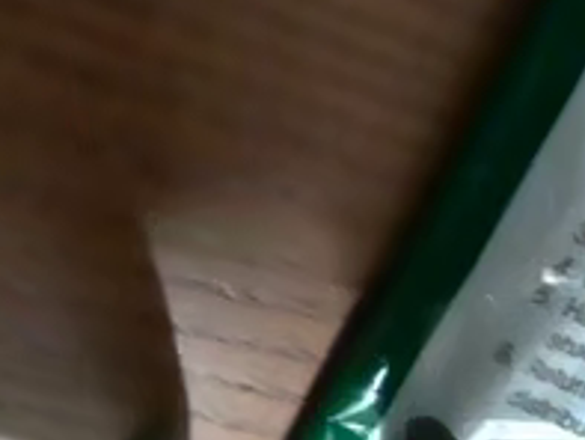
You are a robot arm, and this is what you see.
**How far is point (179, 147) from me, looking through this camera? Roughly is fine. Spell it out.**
Eighty-three millimetres.

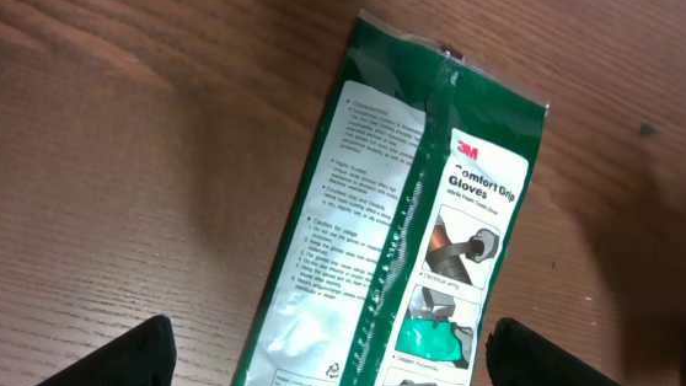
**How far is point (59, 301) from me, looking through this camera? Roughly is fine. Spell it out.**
One hundred eighty-four millimetres.

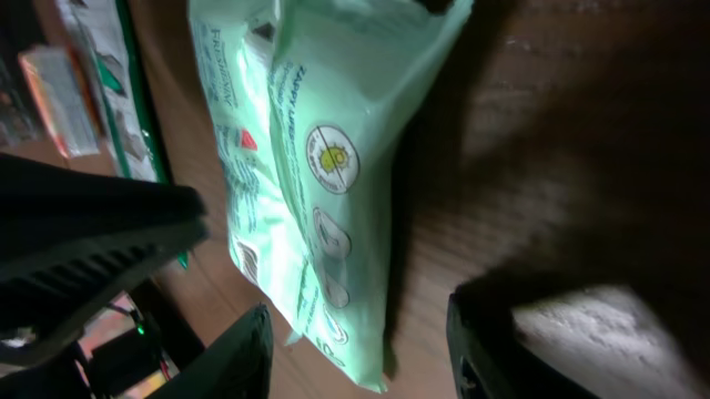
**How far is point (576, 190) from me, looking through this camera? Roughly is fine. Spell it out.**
Sixty-four millimetres.

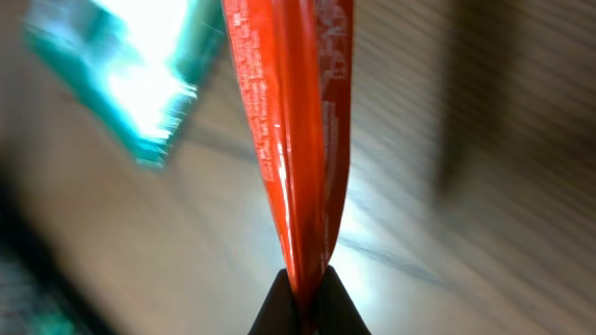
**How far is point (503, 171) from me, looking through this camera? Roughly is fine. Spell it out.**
One hundred thirty millimetres.

